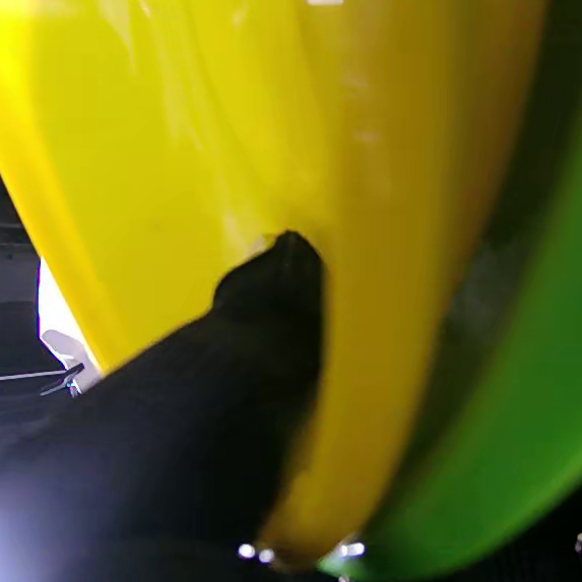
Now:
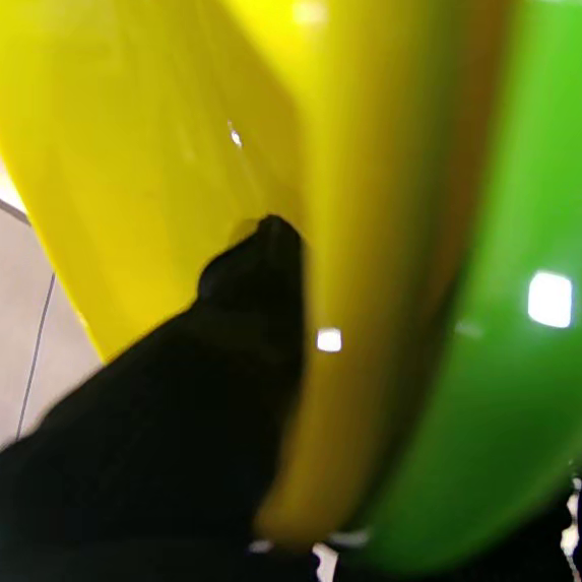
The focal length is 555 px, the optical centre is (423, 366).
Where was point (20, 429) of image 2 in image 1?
hidden
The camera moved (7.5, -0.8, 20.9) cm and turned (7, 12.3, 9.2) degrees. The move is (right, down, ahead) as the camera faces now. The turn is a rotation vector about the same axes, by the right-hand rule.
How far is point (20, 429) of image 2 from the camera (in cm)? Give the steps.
Match in image 1: hidden, so can't triangulate
Depth ≈ 52.3 cm
